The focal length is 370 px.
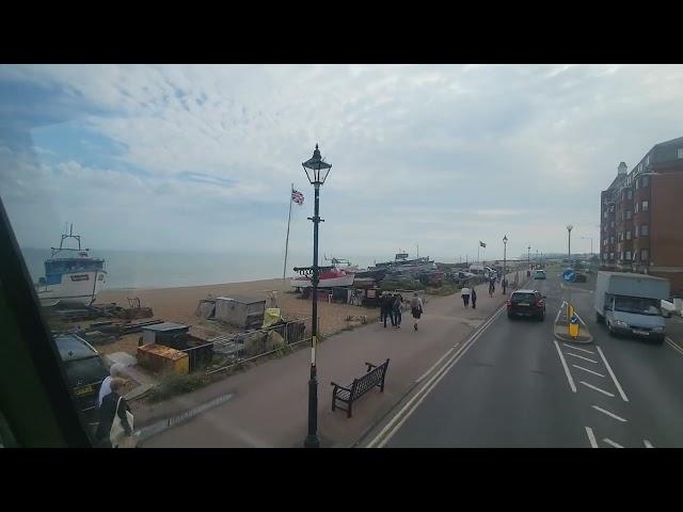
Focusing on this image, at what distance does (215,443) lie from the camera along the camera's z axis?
6531 mm

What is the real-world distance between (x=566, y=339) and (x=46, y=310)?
694 inches

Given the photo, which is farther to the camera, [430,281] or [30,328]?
[430,281]

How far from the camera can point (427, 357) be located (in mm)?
13031

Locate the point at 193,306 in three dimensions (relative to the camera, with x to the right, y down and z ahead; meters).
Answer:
(-10.41, 3.57, 26.06)

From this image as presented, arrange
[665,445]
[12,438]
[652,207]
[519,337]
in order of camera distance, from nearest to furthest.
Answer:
[12,438] < [665,445] < [519,337] < [652,207]

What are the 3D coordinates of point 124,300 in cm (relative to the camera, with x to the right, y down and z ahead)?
(-1683, 343, 2867)

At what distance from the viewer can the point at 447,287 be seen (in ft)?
126

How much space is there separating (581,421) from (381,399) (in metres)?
4.21

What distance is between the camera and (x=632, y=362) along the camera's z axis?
1251 centimetres

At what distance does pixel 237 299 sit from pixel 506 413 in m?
14.2

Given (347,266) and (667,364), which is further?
(347,266)

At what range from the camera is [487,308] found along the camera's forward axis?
25.2 m

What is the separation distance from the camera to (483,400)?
29.0 feet

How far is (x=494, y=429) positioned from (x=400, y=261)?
65.3 m

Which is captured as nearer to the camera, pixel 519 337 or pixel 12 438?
pixel 12 438

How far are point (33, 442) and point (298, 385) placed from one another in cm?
779

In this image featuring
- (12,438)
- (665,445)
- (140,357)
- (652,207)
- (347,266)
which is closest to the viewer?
(12,438)

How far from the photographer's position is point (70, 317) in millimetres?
18922

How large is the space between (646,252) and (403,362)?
3859 centimetres

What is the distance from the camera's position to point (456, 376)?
36.0 ft

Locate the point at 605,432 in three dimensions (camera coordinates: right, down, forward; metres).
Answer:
(5.14, 3.44, 7.21)

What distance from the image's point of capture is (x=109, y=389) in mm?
4621
